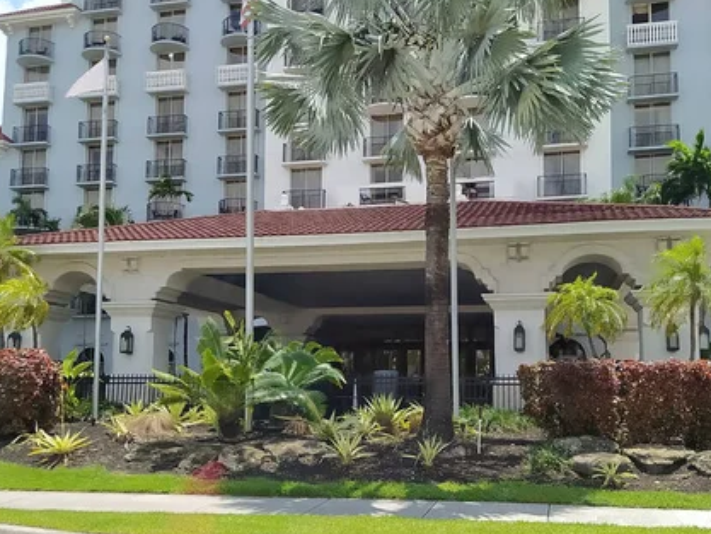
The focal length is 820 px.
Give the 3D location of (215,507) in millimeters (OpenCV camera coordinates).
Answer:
(-1794, 3084, 10410)

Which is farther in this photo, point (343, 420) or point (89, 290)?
point (89, 290)

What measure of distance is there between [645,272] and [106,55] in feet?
41.4

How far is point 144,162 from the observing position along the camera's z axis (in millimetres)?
49600

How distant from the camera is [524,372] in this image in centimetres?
1406

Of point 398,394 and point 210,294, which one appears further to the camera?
point 210,294

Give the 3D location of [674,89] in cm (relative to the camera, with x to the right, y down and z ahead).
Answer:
(1628, -903, 4238)

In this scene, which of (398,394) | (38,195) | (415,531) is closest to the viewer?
(415,531)

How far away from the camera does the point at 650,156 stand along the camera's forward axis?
139 ft

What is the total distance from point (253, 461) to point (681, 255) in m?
8.93

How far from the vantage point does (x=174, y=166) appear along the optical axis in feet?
162

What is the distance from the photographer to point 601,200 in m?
37.2

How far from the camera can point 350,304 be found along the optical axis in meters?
30.3

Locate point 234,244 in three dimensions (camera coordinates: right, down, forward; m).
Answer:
(-2.79, -0.50, 19.01)

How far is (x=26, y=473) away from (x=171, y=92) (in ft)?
129

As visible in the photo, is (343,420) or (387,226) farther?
(387,226)

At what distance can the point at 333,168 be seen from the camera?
43.6 m

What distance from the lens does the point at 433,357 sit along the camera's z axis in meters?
13.3

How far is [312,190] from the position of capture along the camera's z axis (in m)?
43.5

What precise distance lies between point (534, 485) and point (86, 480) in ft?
22.6

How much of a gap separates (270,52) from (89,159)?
39169 mm

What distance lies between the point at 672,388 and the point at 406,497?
16.5ft

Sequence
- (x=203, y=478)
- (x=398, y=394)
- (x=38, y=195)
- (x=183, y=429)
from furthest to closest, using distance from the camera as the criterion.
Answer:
(x=38, y=195) > (x=398, y=394) > (x=183, y=429) > (x=203, y=478)
